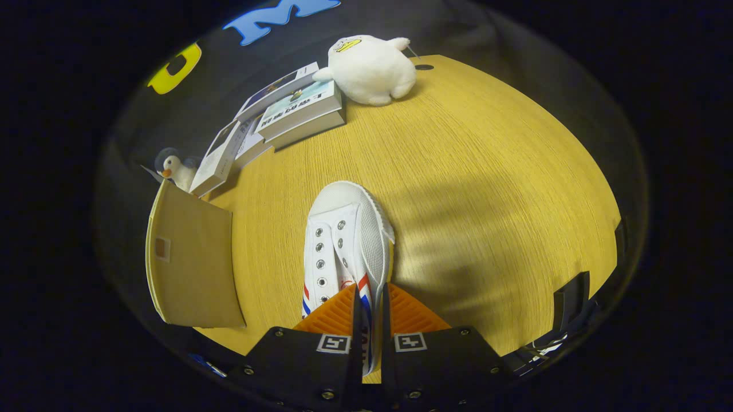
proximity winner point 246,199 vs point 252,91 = point 246,199
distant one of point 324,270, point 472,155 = point 472,155
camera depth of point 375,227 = 15.2cm
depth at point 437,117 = 24.1cm
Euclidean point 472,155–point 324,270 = 22.2cm
